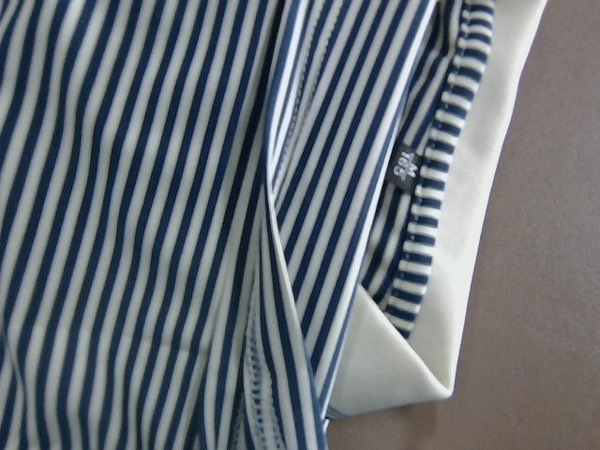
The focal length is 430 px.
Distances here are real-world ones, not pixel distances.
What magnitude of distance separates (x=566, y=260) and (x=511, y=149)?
50 mm

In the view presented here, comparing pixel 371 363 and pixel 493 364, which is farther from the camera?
pixel 493 364

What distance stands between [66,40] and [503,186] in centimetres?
15.8

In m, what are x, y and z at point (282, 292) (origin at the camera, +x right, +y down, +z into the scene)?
(-0.006, 0.021, 0.130)

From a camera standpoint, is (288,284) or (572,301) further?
(572,301)

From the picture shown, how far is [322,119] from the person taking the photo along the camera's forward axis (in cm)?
14.2

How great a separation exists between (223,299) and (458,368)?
0.094 metres

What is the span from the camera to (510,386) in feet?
0.552

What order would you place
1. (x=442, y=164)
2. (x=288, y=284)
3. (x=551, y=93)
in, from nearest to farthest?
1. (x=288, y=284)
2. (x=442, y=164)
3. (x=551, y=93)

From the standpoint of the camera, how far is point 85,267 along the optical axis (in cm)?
13.2

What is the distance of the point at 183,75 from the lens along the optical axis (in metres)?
0.136

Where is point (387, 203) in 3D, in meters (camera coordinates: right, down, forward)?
(0.030, -0.007, 0.150)

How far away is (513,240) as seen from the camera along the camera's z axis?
6.65 inches

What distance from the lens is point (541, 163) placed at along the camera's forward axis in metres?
0.172

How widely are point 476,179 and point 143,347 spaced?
0.415ft

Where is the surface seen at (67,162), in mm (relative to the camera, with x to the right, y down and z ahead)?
(-70, -18, 130)

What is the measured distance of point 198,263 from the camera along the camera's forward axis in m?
0.137

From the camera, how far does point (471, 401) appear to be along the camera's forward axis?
0.165 metres

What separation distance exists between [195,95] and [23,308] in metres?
0.081

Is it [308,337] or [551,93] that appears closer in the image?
[308,337]

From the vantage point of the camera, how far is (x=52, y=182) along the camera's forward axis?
0.128 m

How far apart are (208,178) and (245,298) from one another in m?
0.040

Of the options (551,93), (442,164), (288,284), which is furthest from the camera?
(551,93)
